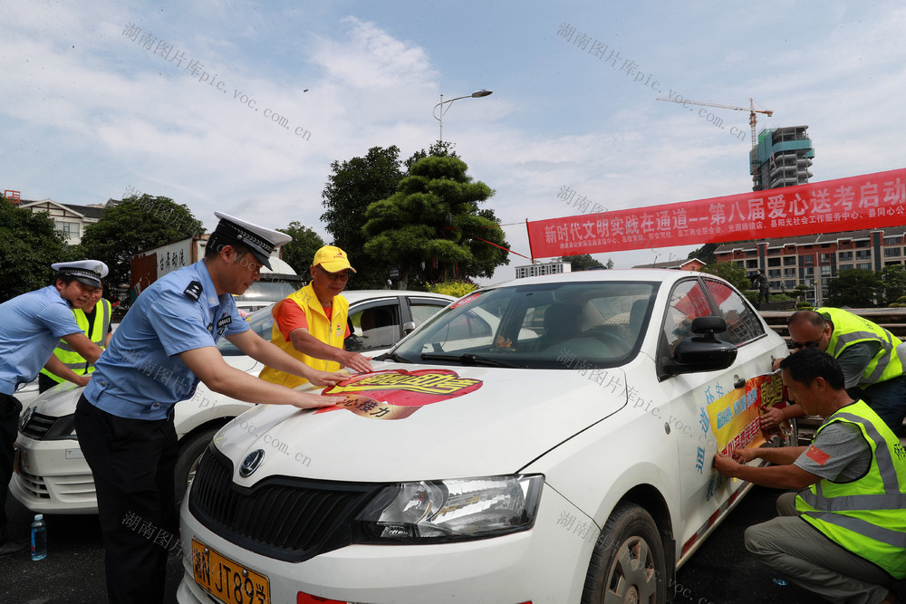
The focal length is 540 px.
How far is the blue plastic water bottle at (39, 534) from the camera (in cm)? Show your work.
Endpoints: (39, 513), (38, 560)
Actual size: about 27.5 cm
Size in pixels = sqrt((39 - 38)^2 + (560 - 513)^2) = 47 px
Distance = focal length * actual size / size in pixels = 540 * 27.5 / 47 = 316.0 cm
